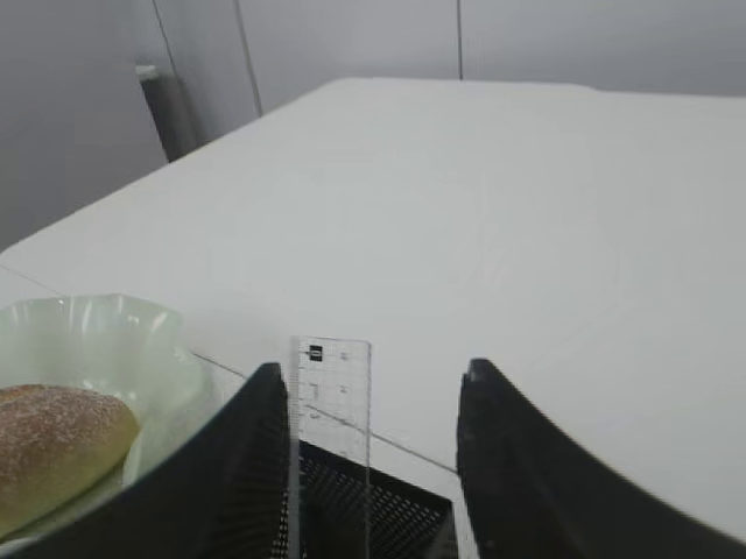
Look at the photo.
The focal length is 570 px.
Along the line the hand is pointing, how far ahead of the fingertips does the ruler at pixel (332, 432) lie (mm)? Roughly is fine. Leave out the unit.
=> 42
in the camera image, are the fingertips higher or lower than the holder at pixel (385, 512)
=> higher
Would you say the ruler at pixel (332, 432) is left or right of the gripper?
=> left
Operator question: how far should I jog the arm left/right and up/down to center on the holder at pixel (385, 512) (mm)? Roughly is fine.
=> 5 to the right / 74 down
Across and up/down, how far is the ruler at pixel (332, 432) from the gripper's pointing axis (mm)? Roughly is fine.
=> 11 to the left / 52 down
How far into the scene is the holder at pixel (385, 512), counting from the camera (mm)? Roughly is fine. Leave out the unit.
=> 180
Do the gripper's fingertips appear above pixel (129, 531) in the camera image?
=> yes
